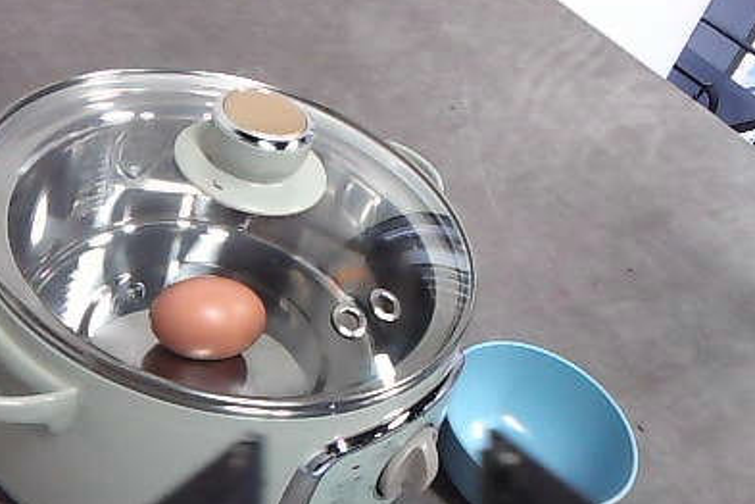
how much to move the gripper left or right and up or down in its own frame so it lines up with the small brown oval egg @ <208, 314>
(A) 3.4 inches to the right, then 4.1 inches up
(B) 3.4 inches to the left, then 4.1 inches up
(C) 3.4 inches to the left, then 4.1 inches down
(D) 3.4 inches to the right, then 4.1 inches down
(C)
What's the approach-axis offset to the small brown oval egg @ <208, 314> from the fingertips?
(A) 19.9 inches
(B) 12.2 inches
(B)
